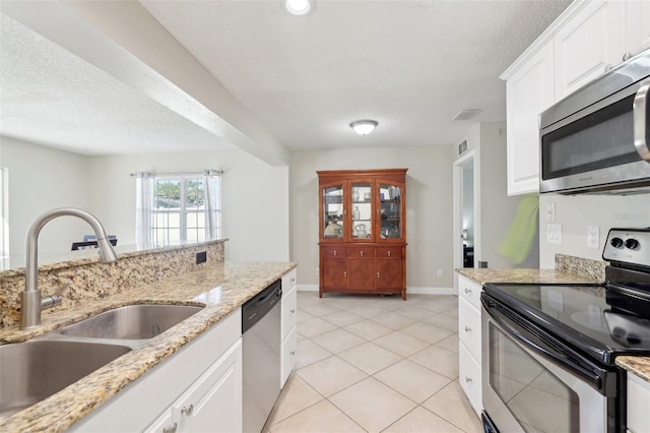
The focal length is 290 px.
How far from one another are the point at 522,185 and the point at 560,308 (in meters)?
0.89

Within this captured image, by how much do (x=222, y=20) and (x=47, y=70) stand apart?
1.79 m

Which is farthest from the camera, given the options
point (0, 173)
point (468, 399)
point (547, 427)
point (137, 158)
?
point (137, 158)

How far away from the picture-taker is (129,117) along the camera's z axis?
11.2ft

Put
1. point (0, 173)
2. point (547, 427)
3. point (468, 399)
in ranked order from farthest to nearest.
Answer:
point (0, 173), point (468, 399), point (547, 427)

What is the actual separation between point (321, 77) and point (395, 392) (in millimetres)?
2378

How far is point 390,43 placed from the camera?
1.85m

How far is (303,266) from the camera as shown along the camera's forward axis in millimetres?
4852

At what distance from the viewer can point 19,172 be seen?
4.28 m

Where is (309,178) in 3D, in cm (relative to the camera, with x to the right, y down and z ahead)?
(-26, -63, 485)

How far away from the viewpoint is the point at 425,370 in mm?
2301

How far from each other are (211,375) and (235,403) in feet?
0.92

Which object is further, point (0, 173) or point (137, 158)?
point (137, 158)

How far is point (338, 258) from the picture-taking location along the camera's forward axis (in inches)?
172

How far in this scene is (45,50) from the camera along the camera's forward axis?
2.07m

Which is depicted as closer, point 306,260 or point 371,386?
point 371,386

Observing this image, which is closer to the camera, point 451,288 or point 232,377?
point 232,377

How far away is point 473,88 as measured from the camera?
8.30ft

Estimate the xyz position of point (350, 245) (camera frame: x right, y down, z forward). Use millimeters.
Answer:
(381, 426, 4332)

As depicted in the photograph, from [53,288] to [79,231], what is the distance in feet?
17.1

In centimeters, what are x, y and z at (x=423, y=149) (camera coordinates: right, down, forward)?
(153, -104, 460)

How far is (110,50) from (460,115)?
3052 millimetres

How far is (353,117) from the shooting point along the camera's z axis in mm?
3234
